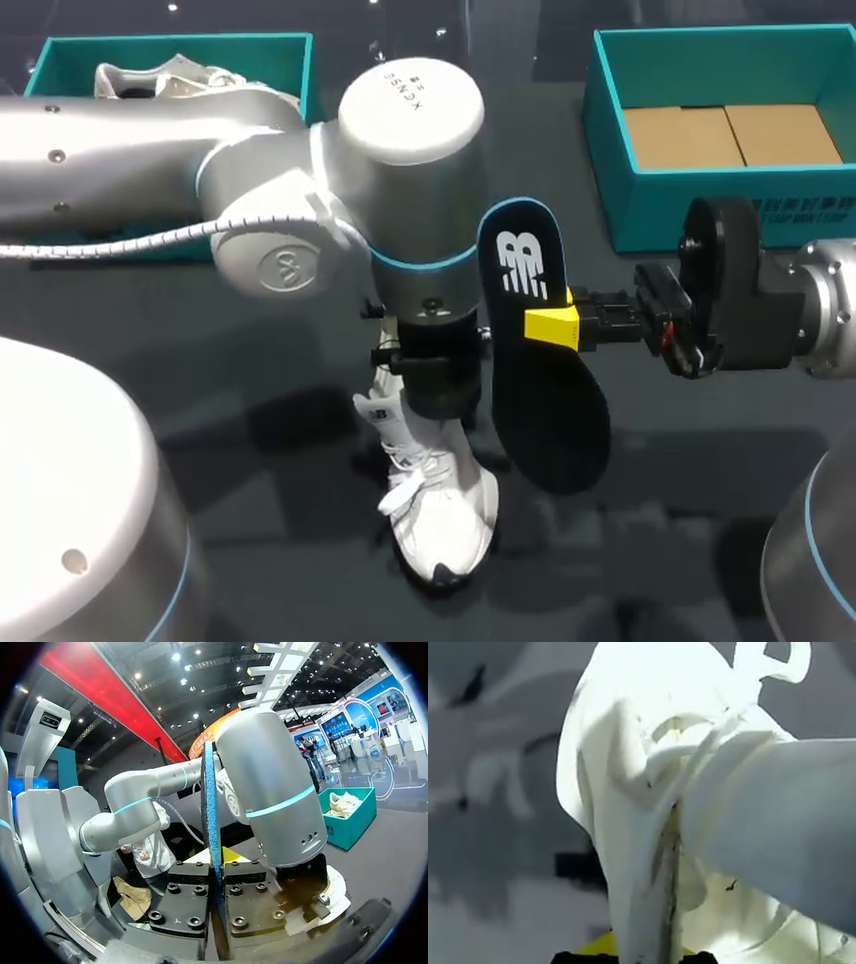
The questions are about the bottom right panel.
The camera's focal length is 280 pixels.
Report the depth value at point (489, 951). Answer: Around 19.1 centimeters.
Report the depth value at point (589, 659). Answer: Around 20.8 centimeters.
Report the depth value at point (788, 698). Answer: Around 19.2 centimeters.
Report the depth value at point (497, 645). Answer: Around 22.0 centimeters.
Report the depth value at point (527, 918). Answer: Around 19.2 centimeters.
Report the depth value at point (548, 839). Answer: Around 19.6 centimeters.
